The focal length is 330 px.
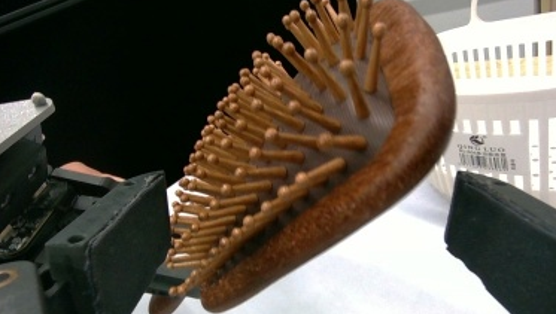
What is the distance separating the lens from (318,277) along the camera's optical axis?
0.244 meters

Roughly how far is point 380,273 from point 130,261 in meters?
0.194

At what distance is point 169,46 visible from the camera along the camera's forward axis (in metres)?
1.270

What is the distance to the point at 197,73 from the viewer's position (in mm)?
1353

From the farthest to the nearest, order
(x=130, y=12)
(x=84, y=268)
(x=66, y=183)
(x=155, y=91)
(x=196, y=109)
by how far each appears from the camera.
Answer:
1. (x=196, y=109)
2. (x=155, y=91)
3. (x=130, y=12)
4. (x=66, y=183)
5. (x=84, y=268)

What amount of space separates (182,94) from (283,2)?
607 mm

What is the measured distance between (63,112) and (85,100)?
0.265 feet

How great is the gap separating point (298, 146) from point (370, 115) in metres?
0.023

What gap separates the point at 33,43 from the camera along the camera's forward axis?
0.995 metres

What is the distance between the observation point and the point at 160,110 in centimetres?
129.3

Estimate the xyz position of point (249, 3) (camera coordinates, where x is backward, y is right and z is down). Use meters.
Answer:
(-1.410, -0.122, -0.663)

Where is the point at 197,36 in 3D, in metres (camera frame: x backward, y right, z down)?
(-1.329, -0.328, -0.492)

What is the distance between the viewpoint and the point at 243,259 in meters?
0.100

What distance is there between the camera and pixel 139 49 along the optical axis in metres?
1.206

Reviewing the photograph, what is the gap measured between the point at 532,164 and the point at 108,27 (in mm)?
1277

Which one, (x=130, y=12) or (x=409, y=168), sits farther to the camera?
(x=130, y=12)

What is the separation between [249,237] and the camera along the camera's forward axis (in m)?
0.099

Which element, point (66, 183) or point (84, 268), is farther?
point (66, 183)

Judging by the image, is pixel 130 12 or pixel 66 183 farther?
pixel 130 12

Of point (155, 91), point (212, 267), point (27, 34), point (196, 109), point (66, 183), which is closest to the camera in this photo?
point (212, 267)

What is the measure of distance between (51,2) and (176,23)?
412 mm

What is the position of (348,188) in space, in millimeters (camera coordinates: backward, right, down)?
(-74, 16, 7)

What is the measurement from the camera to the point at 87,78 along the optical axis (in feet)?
3.664
